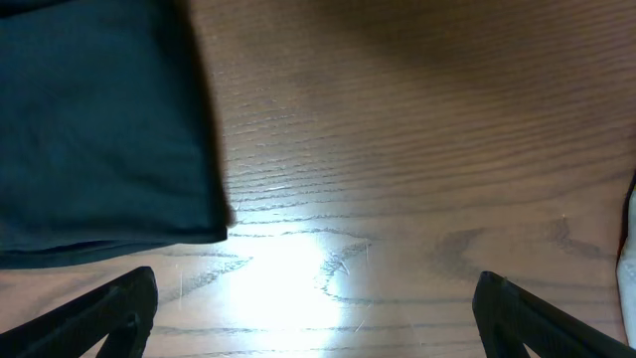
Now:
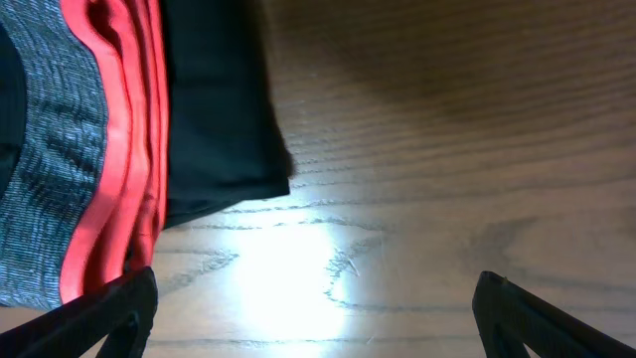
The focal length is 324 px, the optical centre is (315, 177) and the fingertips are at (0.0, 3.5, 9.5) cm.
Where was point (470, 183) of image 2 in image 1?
[433, 201]
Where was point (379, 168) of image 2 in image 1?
[364, 189]
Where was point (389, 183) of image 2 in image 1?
[371, 201]
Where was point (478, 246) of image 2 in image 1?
[441, 250]
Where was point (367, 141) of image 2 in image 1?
[355, 169]
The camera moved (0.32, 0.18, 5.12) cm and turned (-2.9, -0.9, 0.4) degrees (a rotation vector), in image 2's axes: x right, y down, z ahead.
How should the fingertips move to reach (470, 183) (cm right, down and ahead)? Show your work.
Same point in image 1: (433, 201)
Lens distortion: small
With the camera's turn undone = (433, 201) rotated by (2.9, 0.9, -0.4) degrees = (439, 184)
Shift in x = 439 - 470 = -31 px
Pixels from centre = 439 - 315 = 124 px
Depth = (focal length × move right - pixels from centre × move ahead) / shift = (324 × 0.32 - 124 × 5.12) / (-31) = (103.68 - 634.88) / (-31) = -531.2 / (-31) = 17.1 cm
Right of the camera = (x - centre x) × depth / focal length = (470 - 315) × 17.1 / 324 = 8.2 cm
Down from the camera = (y - centre y) × depth / focal length = (183 - 177) × 17.1 / 324 = 0.3 cm
From the fingertips = (right, down, depth) - fingertips = (8.2, 0.3, 17.1) - (0.0, 3.5, 9.5) = (8.2, -3.2, 7.6) cm
Between the fingers? no
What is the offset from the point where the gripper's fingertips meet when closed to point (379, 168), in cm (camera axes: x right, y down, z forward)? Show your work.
Same point in image 1: (364, 189)
Lens distortion: small, but the point shifts too little to triangulate reliably
Depth ≈ 16.7 cm
Right of the camera = (x - centre x) × depth / focal length = (379 - 315) × 16.7 / 324 = 3.3 cm
Down from the camera = (y - centre y) × depth / focal length = (168 - 177) × 16.7 / 324 = -0.5 cm
From the fingertips = (right, down, depth) - fingertips = (3.3, -0.5, 16.7) - (0.0, 3.5, 9.5) = (3.3, -4.0, 7.2) cm
Between the fingers? no
